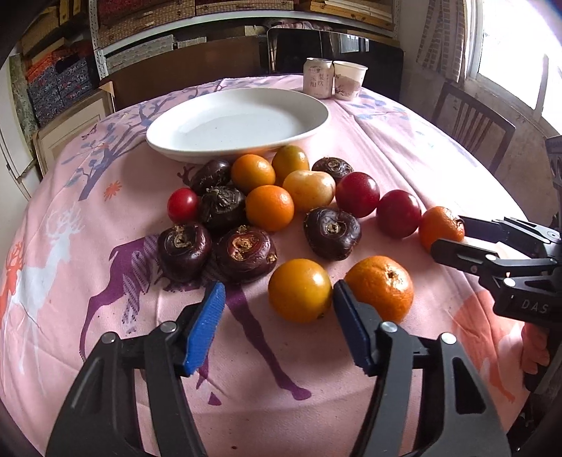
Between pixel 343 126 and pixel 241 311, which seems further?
pixel 343 126

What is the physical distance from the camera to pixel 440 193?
20.3 cm

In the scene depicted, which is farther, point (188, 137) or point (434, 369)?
point (188, 137)

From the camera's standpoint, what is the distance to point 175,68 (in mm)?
791

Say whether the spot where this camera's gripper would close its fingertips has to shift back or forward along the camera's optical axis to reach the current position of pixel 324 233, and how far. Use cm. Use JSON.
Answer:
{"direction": "forward", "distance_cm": 1.9}

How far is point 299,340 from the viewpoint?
11.9 cm

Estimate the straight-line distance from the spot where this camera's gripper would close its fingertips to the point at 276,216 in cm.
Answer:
5.2

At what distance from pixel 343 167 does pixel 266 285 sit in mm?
133

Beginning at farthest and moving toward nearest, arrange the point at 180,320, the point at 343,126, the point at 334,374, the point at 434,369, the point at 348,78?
the point at 348,78
the point at 343,126
the point at 334,374
the point at 180,320
the point at 434,369

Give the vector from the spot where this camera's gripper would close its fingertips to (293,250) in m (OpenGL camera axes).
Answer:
(0.012, 0.021, -0.030)

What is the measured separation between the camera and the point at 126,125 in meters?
0.35

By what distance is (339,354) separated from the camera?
0.365 ft

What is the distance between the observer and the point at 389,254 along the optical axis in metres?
0.16

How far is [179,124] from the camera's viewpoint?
0.943 ft

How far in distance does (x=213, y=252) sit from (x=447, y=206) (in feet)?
0.82

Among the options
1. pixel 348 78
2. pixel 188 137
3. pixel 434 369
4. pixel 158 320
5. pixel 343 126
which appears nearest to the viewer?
pixel 434 369

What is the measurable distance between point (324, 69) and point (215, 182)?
36.1cm

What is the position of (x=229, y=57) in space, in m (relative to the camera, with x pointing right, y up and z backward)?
(-0.255, 0.919, -0.844)

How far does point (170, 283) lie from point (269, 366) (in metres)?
0.09

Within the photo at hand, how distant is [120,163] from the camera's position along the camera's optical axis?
25.1 centimetres

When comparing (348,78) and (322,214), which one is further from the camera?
(348,78)

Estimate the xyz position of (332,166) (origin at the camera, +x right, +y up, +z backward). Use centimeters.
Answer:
(5.3, 6.3, -19.8)

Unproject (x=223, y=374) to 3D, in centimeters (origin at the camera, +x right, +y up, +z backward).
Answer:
(-3.2, -8.4, -10.4)

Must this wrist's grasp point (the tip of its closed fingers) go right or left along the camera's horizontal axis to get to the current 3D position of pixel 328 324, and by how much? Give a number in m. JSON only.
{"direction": "right", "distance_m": 0.032}

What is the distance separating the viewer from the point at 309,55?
73.36 inches

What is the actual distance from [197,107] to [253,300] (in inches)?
13.39

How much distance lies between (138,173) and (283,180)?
189 mm
